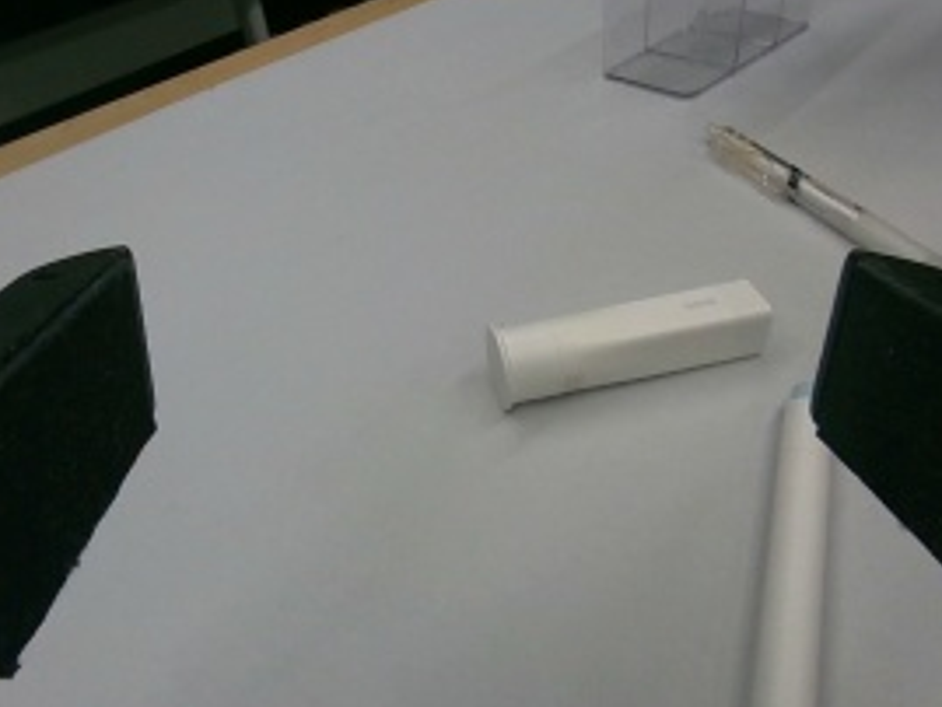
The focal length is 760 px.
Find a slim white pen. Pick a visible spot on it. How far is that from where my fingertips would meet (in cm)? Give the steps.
Where the fingertips would meet: pixel (495, 332), depth ≈ 11.2 cm
Slim white pen: pixel (789, 617), depth ≈ 17.4 cm
Forward = object depth - fingertip depth = 17.4 - 11.2 = 6.2 cm
Right of the fingertips ≈ 7.4 cm
Down from the fingertips ≈ 6.7 cm
Distance = √(forward² + right² + down²) = √(6.2² + 7.4² + 6.7²) = 11.8 cm
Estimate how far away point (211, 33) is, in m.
1.858
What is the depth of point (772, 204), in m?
0.321
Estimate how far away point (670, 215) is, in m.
0.324
